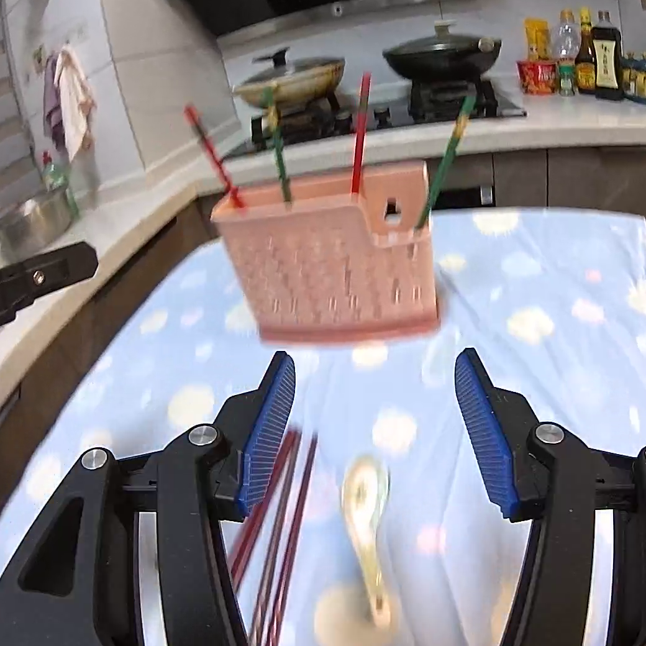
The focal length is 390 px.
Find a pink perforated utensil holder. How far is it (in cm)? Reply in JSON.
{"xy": [332, 264], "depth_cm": 32.1}
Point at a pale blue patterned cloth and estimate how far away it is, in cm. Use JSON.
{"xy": [566, 303], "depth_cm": 35.4}
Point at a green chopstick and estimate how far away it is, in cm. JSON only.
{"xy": [439, 177], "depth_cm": 32.4}
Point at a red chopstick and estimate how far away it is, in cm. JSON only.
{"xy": [228, 188], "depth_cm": 34.6}
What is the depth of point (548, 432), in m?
0.074
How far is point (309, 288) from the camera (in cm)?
33.7
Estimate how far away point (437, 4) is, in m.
1.037
